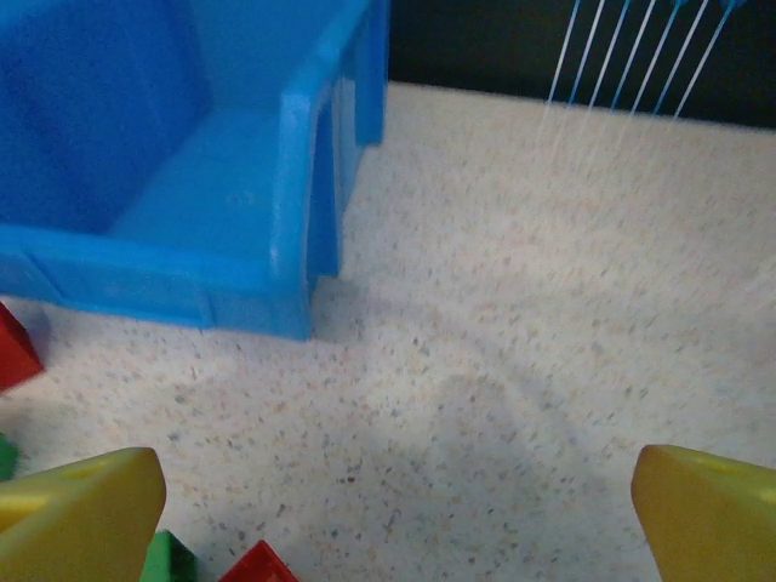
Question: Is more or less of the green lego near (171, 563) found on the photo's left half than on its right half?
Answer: more

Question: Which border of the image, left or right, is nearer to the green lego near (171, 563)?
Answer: left

